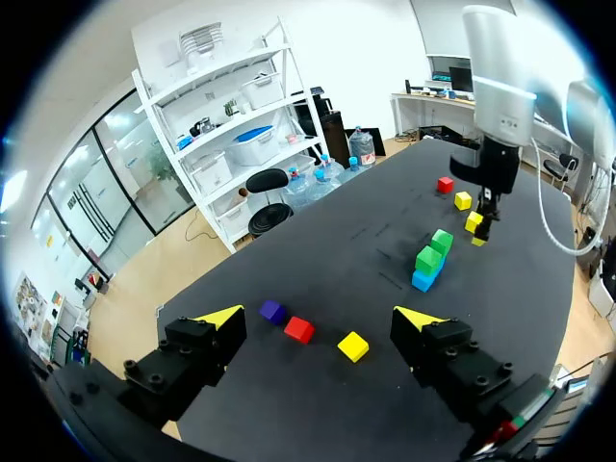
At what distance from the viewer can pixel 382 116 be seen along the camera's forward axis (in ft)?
7.508

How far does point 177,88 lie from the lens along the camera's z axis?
0.843 m

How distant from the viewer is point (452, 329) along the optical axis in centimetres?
6.4

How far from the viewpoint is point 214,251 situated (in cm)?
177.8

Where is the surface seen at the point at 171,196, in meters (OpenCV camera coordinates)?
(-2.255, -0.594, 2.508)

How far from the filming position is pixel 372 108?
2160 mm

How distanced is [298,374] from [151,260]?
2825 millimetres

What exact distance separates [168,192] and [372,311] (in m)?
3.290

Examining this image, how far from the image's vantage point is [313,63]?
156.6 centimetres

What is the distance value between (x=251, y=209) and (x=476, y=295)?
1.578 metres

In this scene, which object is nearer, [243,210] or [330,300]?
[330,300]

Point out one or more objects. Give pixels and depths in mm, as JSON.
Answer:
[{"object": "red cube", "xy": [299, 330], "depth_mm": 270}, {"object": "purple cube", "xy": [274, 310], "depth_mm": 307}, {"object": "yellow cube", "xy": [353, 345], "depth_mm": 236}]

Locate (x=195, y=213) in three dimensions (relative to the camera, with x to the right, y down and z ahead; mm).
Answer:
(-1780, -322, 2575)

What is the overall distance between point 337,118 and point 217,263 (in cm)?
176.3

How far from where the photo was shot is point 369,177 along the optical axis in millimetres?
578

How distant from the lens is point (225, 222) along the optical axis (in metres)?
1.502

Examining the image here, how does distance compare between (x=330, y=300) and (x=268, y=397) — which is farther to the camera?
(x=330, y=300)

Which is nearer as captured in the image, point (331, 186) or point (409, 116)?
point (331, 186)
